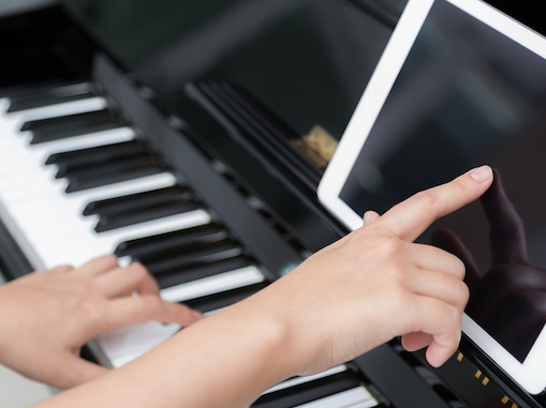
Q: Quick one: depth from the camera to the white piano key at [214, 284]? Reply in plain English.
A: Roughly 103 cm.
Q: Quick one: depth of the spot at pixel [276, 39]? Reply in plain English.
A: Roughly 103 cm.
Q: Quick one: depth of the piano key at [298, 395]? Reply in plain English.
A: Roughly 93 cm.
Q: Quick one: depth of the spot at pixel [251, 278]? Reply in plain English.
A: Roughly 102 cm.
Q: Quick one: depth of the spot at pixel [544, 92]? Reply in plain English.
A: Roughly 82 cm.
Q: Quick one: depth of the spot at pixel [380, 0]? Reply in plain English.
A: Roughly 94 cm.
